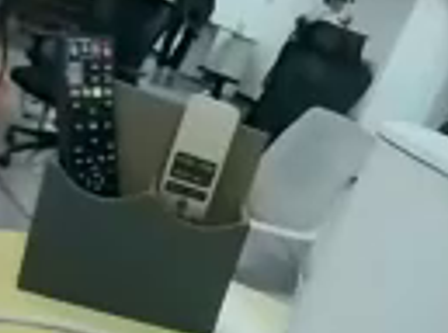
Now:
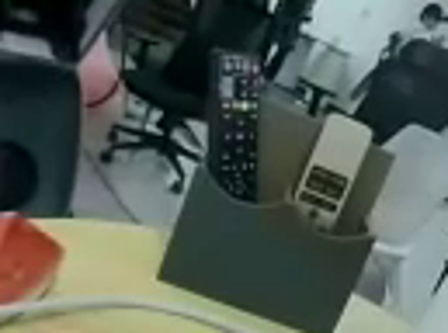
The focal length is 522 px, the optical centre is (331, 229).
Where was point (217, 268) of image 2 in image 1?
[79, 271]
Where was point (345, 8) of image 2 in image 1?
out of view
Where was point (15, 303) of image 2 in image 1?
out of view
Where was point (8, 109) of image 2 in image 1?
out of view
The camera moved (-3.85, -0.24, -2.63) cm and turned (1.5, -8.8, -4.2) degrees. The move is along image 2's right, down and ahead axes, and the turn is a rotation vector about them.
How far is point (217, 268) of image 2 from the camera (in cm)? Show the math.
Same point in image 1: (79, 271)
Lens distortion: too large to triangulate
Estimated depth ~ 42.0 cm
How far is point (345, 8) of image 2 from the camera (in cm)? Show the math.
Same point in image 1: out of view, so can't triangulate
Estimated depth ~ 462.9 cm
